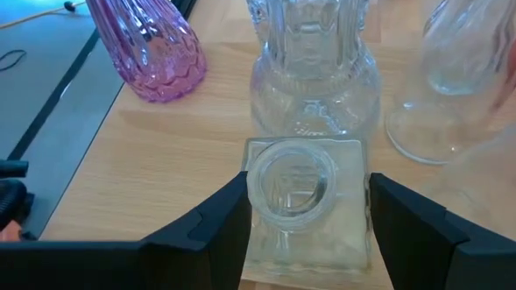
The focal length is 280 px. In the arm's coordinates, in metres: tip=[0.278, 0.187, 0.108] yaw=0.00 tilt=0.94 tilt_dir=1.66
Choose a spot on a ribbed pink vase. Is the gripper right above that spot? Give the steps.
Ribbed pink vase: at (146, 34)
Going straight down, the gripper lands at: (309, 184)
Gap right in the image ≈ -0.106 m
Gap up in the image ≈ 0.120 m
Image right, in the arm's axes = (cos(yaw), sin(yaw)) = (cos(0.00), sin(0.00)) = (1.000, 0.000)
Image up, in the arm's axes = (-sin(yaw), cos(yaw)) = (0.000, 1.000)
Move = gap right · image right + gap up · image up = -0.106 · (1.000, 0.000) + 0.120 · (0.000, 1.000) = (-0.106, 0.120) m
New position = tip + move = (0.278, 0.187) + (-0.106, 0.120) = (0.172, 0.307) m
Distance to move = √((-0.106)² + 0.120²) = 0.160 m
Lined up (within 0.02 m)? 0.160 ≥ 0.02, so no
